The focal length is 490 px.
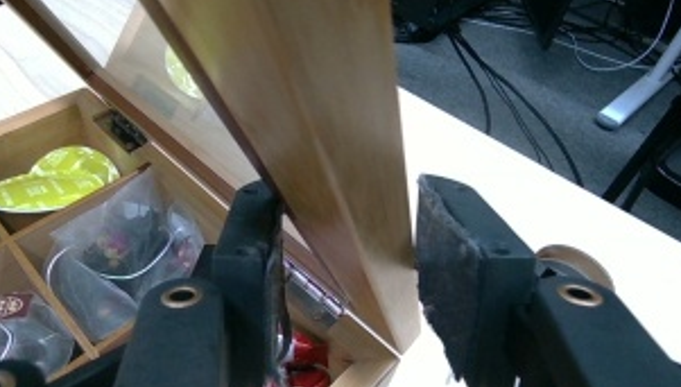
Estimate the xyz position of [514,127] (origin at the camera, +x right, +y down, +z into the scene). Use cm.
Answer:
(51.8, -19.7, 150.2)

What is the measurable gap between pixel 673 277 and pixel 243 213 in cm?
34.5

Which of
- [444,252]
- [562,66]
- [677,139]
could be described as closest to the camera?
[444,252]

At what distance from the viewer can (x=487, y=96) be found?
1602 millimetres

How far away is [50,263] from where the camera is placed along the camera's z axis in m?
0.196

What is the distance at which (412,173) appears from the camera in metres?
0.371

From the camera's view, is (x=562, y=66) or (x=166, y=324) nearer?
(x=166, y=324)

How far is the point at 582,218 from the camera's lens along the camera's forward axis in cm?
36.1

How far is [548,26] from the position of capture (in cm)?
159.0

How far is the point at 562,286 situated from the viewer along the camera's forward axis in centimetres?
7.1

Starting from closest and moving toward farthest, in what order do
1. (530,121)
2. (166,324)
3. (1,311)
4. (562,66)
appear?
(166,324) → (1,311) → (530,121) → (562,66)

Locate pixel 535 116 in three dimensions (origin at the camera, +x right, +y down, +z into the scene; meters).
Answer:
(0.598, -0.239, 1.557)

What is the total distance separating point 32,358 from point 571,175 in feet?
4.688

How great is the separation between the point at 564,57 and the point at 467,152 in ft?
5.459

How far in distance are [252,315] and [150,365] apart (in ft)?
0.062

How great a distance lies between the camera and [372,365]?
0.604 feet

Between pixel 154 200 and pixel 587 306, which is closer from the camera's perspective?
pixel 587 306

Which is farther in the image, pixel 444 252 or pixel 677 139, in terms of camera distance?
pixel 677 139

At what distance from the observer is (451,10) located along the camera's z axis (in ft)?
5.717

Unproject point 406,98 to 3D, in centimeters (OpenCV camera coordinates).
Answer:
(5.7, -8.3, 43.4)

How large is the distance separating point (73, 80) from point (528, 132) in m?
1.355

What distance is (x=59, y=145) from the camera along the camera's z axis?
0.879 ft

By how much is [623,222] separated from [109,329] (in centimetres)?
34.1
